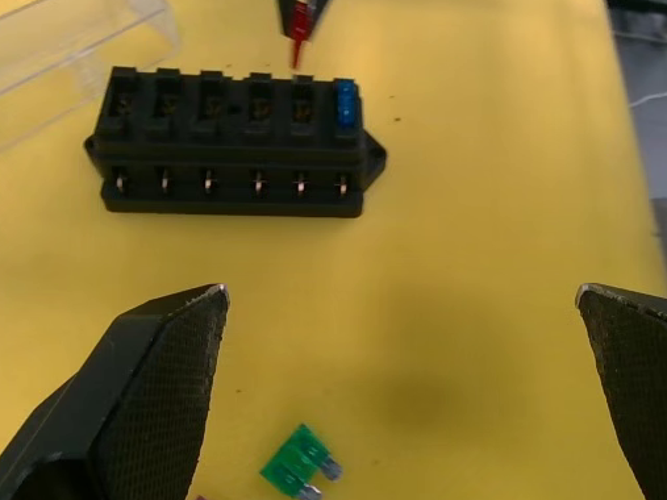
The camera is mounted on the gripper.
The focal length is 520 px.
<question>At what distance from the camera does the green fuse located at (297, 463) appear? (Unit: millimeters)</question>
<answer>The camera is 142 millimeters from the green fuse located at (297, 463).</answer>
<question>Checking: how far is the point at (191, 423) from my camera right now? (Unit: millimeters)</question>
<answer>81 millimeters, roughly.</answer>
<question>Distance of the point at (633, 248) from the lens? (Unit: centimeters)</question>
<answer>It's 19.7 centimeters away.</answer>
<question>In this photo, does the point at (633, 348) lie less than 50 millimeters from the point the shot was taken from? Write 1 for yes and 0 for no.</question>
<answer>0</answer>
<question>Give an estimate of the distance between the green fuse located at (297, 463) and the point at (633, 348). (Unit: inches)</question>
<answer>Best guess: 3.7 inches.</answer>
